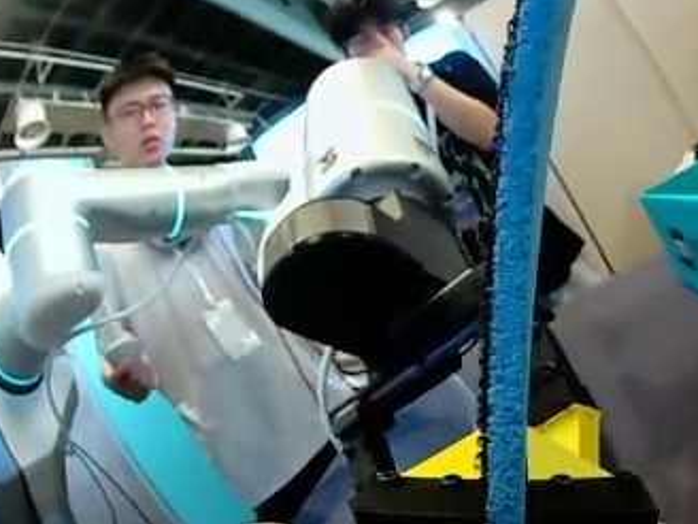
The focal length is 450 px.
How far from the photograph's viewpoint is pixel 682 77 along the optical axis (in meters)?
1.41

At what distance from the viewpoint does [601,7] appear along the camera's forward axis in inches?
59.46

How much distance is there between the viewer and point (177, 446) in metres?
2.25

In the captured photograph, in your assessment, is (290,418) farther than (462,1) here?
No

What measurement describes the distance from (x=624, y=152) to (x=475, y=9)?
94.7cm

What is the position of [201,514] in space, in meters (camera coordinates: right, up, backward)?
(-0.958, -1.354, -2.173)

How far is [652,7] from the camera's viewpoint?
4.600 ft

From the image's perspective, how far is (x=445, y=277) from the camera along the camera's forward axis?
208 millimetres

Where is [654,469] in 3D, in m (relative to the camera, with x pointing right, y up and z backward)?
(0.204, -0.153, -0.239)

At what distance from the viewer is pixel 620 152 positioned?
1.60 meters

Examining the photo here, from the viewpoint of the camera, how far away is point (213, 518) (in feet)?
7.26

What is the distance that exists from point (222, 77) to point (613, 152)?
216.89 inches

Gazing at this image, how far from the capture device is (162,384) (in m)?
0.83

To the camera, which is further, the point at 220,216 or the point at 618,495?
the point at 220,216

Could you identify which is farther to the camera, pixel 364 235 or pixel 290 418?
pixel 290 418

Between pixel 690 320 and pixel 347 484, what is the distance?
51.4 cm

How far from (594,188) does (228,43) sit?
5262 mm

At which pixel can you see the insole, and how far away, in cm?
(535, 126), 5.5 cm
